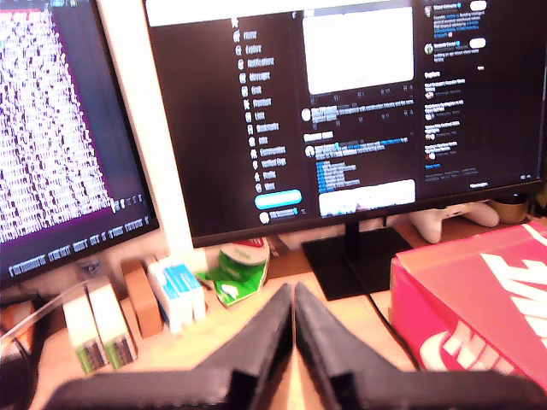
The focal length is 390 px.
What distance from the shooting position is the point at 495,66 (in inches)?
21.54

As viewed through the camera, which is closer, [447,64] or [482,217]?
[447,64]

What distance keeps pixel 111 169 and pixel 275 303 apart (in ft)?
1.495

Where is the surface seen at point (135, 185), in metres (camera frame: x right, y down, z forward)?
(-0.202, -0.037, 0.531)

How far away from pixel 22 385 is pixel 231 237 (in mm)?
303

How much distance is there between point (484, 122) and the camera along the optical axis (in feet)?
1.865

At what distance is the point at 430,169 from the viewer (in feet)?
1.889

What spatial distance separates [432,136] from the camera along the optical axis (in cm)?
56.2

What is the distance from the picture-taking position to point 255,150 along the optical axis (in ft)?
1.720

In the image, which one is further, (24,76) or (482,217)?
(482,217)

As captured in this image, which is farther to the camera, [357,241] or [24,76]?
[357,241]

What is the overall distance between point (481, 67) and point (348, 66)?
19.4 cm

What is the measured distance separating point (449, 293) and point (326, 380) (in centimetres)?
37.4

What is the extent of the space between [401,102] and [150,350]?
47.9 centimetres

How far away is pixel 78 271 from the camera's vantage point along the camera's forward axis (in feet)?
1.904

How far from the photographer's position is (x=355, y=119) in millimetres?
535

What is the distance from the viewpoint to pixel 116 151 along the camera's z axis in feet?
1.657

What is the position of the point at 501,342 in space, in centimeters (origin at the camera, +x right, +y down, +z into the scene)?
(19.2, 11.5, 34.3)

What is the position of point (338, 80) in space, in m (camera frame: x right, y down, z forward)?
(0.074, -0.177, 0.517)

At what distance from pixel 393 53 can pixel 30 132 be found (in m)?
0.453

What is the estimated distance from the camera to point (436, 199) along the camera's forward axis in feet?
1.943
